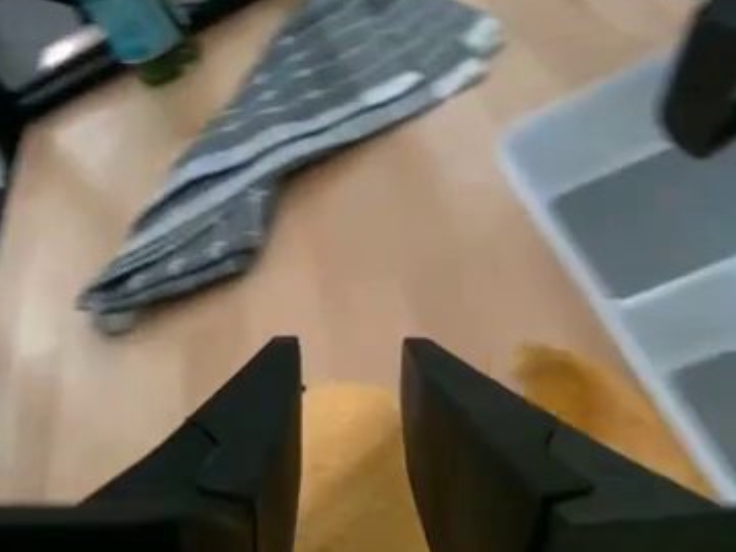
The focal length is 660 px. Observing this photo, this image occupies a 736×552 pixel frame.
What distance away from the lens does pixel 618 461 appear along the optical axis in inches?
2.76

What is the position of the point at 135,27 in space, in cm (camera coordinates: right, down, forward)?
(-21.8, -23.4, 60.4)

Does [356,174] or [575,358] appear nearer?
[575,358]

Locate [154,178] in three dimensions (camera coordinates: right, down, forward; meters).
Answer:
(-0.177, -0.080, 0.539)

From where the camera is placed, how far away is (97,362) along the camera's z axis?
426 mm

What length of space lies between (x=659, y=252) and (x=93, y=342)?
34.4cm

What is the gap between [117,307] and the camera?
0.44 m

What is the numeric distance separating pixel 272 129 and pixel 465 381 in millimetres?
431

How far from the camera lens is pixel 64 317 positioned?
46.6cm

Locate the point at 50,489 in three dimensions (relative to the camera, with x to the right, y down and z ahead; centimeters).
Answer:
(-18.6, 12.5, 37.5)

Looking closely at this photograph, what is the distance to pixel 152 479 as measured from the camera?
60 mm

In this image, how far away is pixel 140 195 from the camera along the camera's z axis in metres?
0.53

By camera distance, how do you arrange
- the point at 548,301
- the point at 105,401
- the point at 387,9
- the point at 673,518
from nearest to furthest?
the point at 673,518
the point at 548,301
the point at 105,401
the point at 387,9

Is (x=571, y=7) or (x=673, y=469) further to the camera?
(x=571, y=7)

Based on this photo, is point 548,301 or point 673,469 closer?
point 673,469

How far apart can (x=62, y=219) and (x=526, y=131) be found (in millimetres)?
395

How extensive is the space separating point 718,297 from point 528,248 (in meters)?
0.10

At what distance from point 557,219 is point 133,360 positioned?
26.5 centimetres

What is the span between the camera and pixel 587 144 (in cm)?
36.6

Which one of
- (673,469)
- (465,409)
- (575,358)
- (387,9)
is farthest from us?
(387,9)

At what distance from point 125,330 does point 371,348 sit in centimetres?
17.9

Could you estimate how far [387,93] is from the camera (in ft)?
1.58

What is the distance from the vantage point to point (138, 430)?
379 mm
